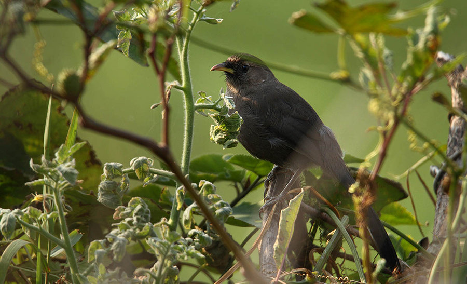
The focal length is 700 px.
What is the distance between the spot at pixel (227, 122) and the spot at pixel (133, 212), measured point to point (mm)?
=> approximately 120 mm
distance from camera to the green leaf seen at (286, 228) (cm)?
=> approximately 57 cm
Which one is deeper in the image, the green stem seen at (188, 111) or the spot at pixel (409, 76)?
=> the green stem seen at (188, 111)
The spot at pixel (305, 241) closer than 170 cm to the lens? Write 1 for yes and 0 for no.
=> 1
